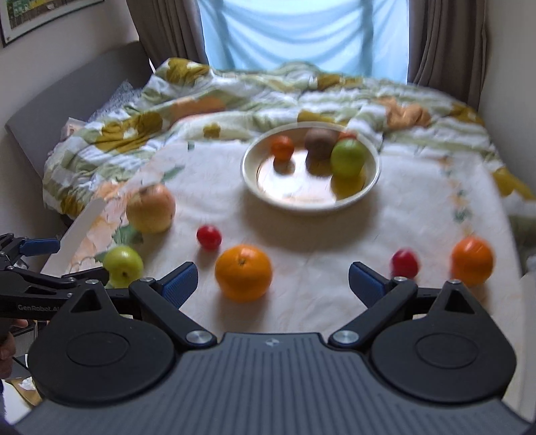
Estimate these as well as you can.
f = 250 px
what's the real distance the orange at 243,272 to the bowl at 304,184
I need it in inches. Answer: 6.6 in
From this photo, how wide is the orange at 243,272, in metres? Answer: 0.055 m
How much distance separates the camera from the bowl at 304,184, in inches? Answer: 13.6 in
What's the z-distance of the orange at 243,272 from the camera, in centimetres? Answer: 22.1 cm
